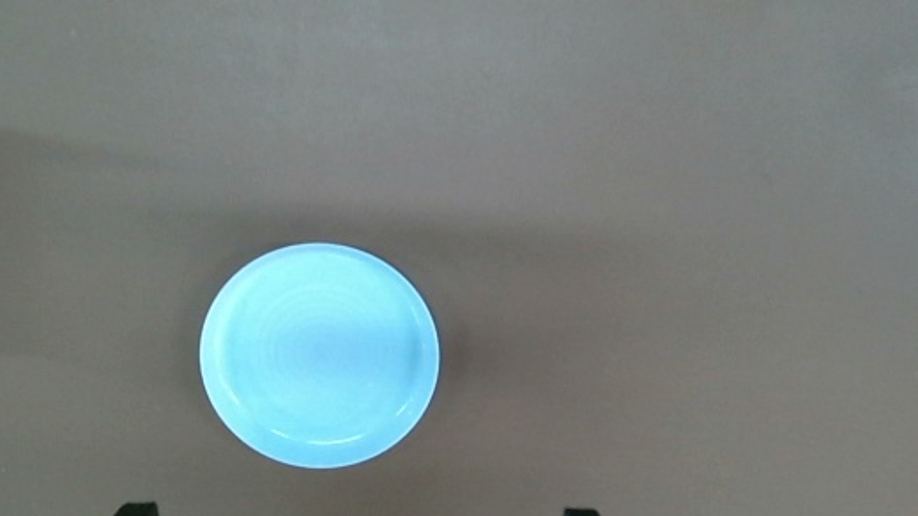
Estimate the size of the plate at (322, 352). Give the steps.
True size ≈ 18.9 cm
Edge pixels: (198, 356), (439, 356)
Size in the image = 439 − 198 = 241 px
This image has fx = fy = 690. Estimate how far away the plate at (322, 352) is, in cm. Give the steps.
Distance = focal length × true size / size in the image = 690 × 18.9 / 241 = 54.1 cm
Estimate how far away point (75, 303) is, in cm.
53.3
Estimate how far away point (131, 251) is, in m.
0.525
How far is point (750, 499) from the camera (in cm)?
59.5
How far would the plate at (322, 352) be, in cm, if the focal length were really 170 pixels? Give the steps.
Distance = focal length × true size / size in the image = 170 × 18.9 / 241 = 13.3 cm
